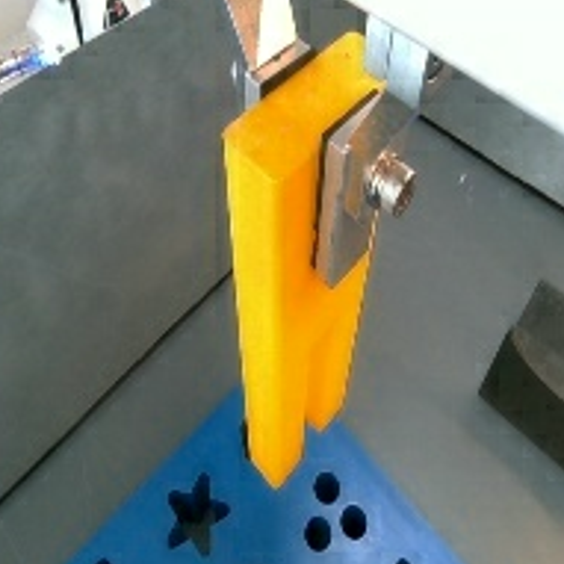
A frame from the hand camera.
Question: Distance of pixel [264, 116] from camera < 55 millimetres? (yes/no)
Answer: no

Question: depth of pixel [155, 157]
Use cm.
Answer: about 44.9 centimetres

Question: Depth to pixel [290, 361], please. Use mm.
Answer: about 166 millimetres

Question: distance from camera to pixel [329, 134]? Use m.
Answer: about 0.120 metres

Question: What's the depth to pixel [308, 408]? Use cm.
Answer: about 23.3 centimetres

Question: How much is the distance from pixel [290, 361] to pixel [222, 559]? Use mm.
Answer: about 190 millimetres

